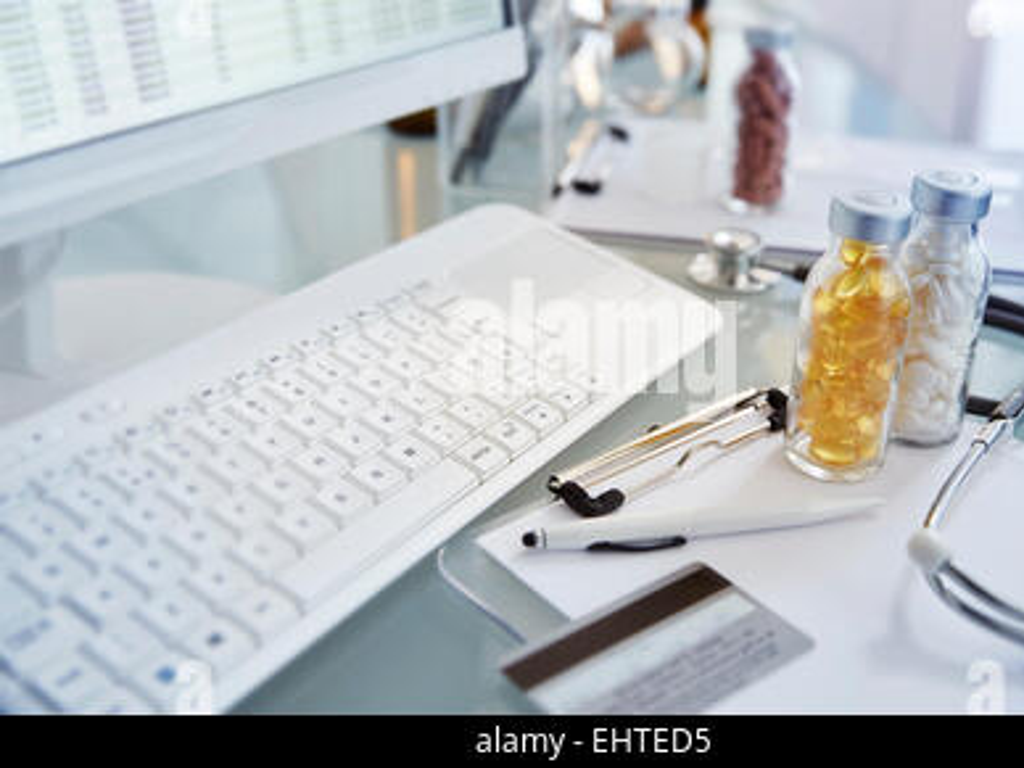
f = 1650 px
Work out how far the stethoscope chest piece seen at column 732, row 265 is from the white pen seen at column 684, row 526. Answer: 24.0 cm
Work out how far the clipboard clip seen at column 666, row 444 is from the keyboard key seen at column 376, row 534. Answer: 13.4 cm
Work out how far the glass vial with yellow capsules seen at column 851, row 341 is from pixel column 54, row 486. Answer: 29.4 cm
